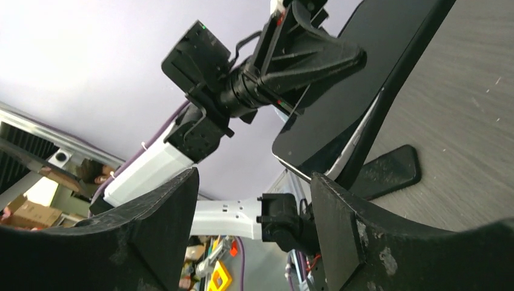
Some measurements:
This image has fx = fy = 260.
- the phone near <330, 109> distance (gripper tips): 7.3 cm
